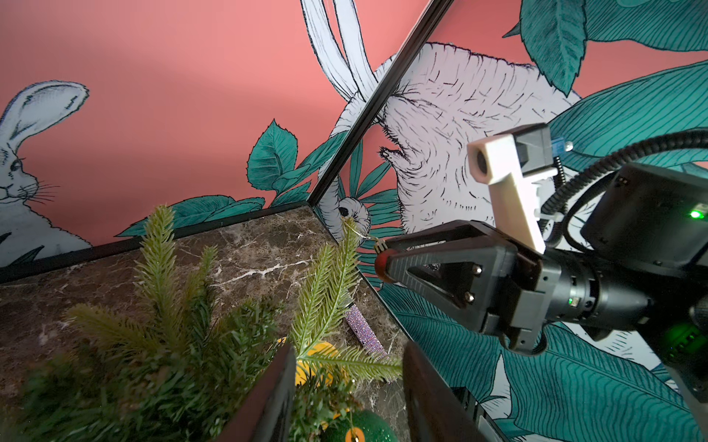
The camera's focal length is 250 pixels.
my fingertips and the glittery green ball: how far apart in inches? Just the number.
3.9
